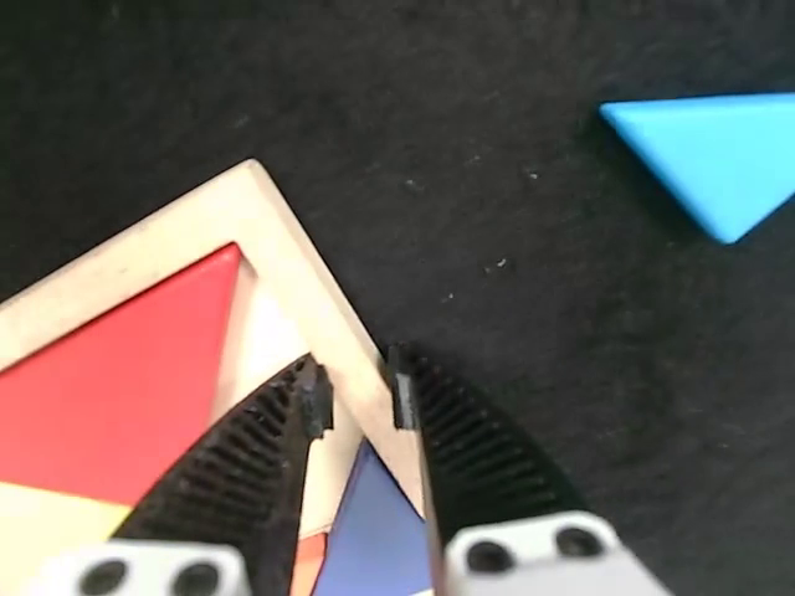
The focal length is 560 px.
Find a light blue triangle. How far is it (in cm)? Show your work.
Location: (722, 154)
Edges: (696, 97), (703, 229)
Apparent size = √((703 - 696)² + (229 - 97)²) = 132 px
Physical size ≈ 2.5 cm
Distance = focal length · physical size / apparent size = 560 · 2.5 / 132 = 10.6 cm
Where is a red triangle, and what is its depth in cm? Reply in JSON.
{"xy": [111, 371], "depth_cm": 12.3}
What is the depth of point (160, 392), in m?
0.126
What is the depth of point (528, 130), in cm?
10.5
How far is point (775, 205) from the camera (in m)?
0.109
